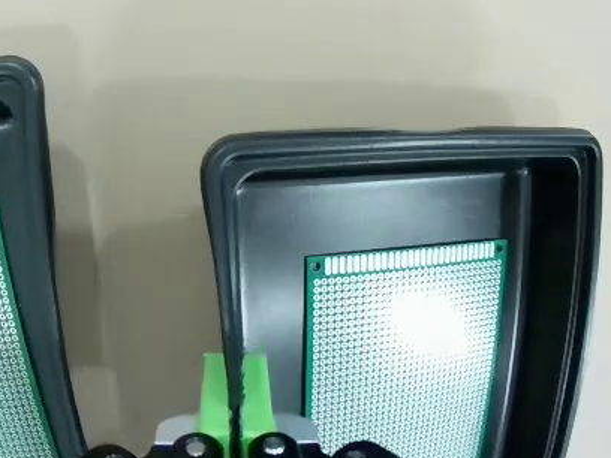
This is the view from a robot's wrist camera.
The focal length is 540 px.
[request] Judging from the image, how far is the BCBs @ (411, 356) from point (29, 300)?
[reply] About 12.6 centimeters.
[request] Would you say the BCBs @ (411, 356) sits under 9 centimeters away from the camera?
[reply] No.
[request] does point (159, 29) exceed 22 centimeters in distance from the camera
[reply] No.
[request] Estimate the camera's range to point (515, 184).
[reply] About 17.8 centimeters.
